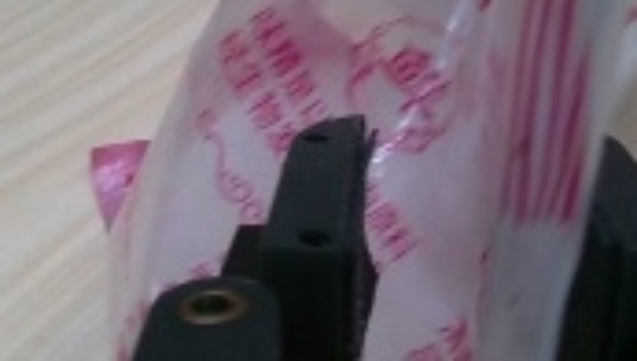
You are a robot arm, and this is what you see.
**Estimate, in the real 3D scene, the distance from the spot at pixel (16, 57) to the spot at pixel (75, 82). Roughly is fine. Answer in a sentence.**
Measured in 3D, the distance from the spot at pixel (16, 57) to the spot at pixel (75, 82) is 23 mm.

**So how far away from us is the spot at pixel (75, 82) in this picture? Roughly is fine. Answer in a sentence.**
The camera sees the spot at pixel (75, 82) at a depth of 253 mm.

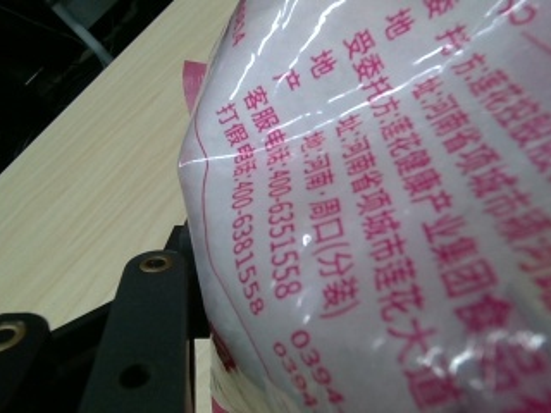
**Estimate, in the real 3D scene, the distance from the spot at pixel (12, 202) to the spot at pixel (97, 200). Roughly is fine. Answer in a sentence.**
Measured in 3D, the distance from the spot at pixel (12, 202) to the spot at pixel (97, 200) is 123 mm.

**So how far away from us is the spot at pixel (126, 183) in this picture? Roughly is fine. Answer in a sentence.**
The camera sees the spot at pixel (126, 183) at a depth of 305 mm.

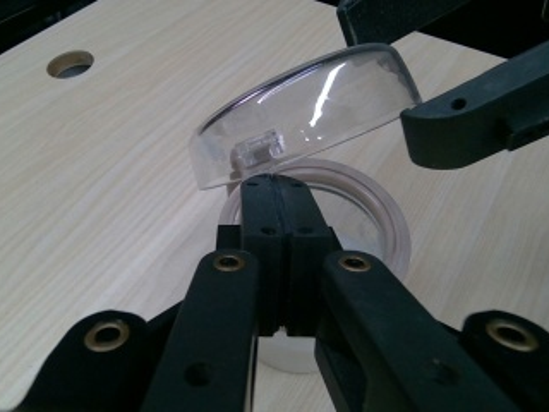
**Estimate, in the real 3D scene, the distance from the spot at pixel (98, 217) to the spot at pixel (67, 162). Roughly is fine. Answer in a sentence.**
Measured in 3D, the distance from the spot at pixel (98, 217) to the spot at pixel (67, 162) is 69 mm.

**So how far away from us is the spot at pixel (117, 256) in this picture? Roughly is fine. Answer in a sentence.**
The camera sees the spot at pixel (117, 256) at a depth of 250 mm.

